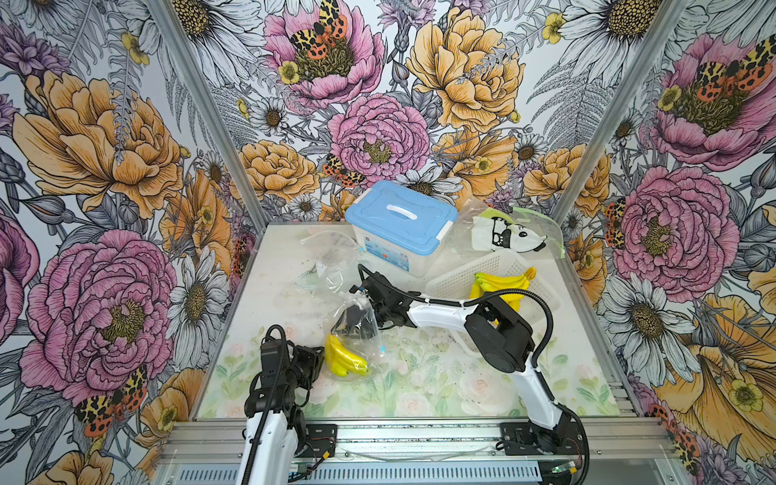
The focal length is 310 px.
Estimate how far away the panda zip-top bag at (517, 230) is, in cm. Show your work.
Endpoints: (471, 226), (563, 235)
True span ≈ 32.3 cm
Span in pixels = sqrt((563 - 471)^2 + (235 - 226)^2) = 92 px
Distance from the camera = focal length * true span / span in pixels = 310 * 32.3 / 92 = 108.8 cm
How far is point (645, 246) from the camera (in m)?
0.831
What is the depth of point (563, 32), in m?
0.790
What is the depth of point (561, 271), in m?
1.108
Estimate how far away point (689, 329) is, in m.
0.710
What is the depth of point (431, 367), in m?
0.876
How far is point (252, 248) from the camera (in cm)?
120.9
